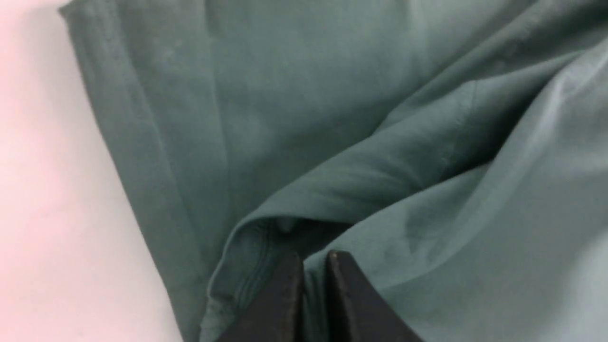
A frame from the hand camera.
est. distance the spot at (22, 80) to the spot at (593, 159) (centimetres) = 24.8
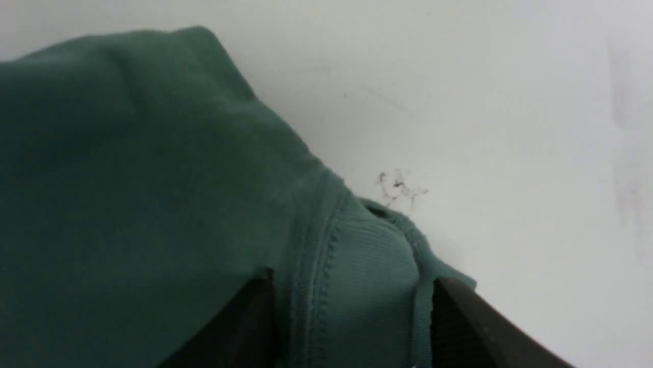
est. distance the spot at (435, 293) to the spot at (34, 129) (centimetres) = 11.5
